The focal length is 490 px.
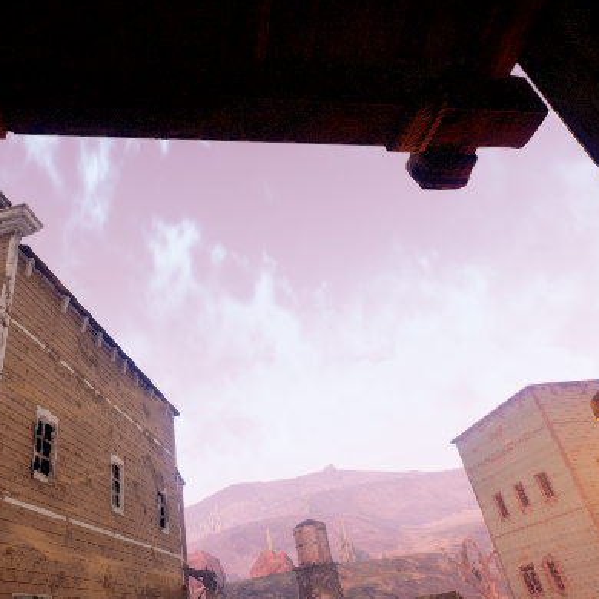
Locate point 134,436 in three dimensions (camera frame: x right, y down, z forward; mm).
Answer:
(-5883, 4867, 16473)

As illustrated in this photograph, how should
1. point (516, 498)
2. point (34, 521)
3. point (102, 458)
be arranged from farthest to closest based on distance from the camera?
point (516, 498), point (102, 458), point (34, 521)

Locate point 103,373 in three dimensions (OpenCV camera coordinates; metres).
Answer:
(-6.43, 2.44, 15.21)

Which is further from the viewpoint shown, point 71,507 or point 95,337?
point 95,337

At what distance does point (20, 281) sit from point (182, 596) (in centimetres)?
1313

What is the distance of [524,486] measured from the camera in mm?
27546

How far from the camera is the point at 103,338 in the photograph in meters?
15.8

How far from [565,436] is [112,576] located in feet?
74.0

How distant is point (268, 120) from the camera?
1.63 meters

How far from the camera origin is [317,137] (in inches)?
68.2

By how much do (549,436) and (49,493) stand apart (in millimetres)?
23961

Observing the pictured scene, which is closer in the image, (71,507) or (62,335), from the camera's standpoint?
(71,507)

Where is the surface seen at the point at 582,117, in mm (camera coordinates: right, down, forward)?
(849, -548, 1650)

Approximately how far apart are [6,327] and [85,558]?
604 centimetres

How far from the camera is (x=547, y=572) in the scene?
25935mm

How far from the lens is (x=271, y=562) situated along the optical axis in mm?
55162

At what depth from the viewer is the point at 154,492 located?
17071 mm

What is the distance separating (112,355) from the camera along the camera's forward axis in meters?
16.1

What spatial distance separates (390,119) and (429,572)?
5961cm

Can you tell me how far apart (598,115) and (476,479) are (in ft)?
110

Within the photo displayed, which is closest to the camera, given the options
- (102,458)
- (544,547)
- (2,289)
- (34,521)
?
(34,521)

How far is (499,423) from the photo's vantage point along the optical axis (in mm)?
29374
